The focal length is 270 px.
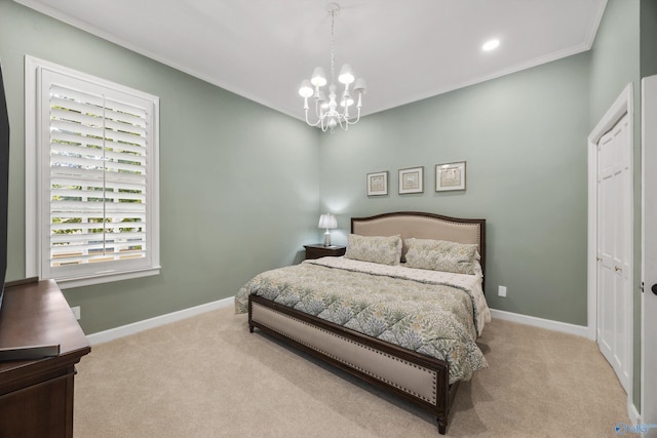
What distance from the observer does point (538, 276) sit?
9.79ft

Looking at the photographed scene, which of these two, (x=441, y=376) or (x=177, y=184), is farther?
(x=177, y=184)

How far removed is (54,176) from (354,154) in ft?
11.9

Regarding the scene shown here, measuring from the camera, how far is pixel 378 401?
1.83m

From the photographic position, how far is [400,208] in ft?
13.2

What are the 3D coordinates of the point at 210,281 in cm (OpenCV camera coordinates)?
(-150, 80, 344)

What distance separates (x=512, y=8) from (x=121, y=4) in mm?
3223

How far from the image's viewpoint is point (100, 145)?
251 centimetres

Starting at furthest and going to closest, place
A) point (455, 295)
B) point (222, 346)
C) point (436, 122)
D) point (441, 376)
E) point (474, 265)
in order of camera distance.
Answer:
point (436, 122), point (474, 265), point (222, 346), point (455, 295), point (441, 376)

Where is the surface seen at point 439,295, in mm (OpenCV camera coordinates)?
(869, 601, 2109)

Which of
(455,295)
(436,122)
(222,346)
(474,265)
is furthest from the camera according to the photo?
(436,122)

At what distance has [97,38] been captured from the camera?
8.33 feet

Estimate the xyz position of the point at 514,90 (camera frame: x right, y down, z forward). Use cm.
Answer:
(215, -148, 311)

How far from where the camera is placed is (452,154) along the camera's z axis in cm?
356

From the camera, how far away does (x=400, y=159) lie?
13.2 feet

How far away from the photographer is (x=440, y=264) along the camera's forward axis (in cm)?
301

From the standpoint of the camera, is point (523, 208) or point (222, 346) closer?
point (222, 346)

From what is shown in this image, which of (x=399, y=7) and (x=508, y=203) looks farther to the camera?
(x=508, y=203)

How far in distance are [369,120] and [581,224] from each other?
3.02 meters

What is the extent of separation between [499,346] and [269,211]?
10.8 feet

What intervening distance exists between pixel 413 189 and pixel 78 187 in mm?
3752

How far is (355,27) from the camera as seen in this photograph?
246cm

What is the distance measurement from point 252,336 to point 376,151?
3.16 meters
